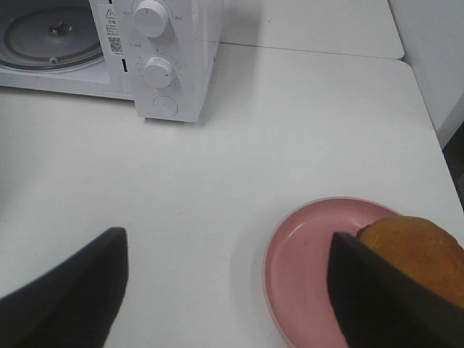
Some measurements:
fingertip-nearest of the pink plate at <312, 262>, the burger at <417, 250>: the burger
